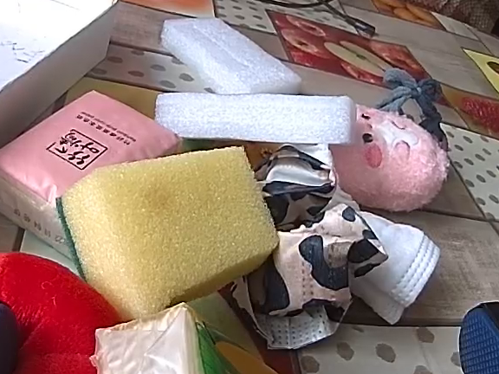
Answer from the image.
If the yellow sponge were pushed straight away from the pink plush, which way would it move from the camera's view, left or right?
Left

To push the pink tissue pack toward the pink plush, which side of the pink tissue pack does my hand go on, left or right, from the camera's view?
Left

Would nudging the camera leftward bring the pink tissue pack closer to the middle of the view?
Yes

To make the yellow sponge as far from the camera as the pink plush, which way would the yellow sponge need to move, away from the camera or toward the camera?
Away from the camera

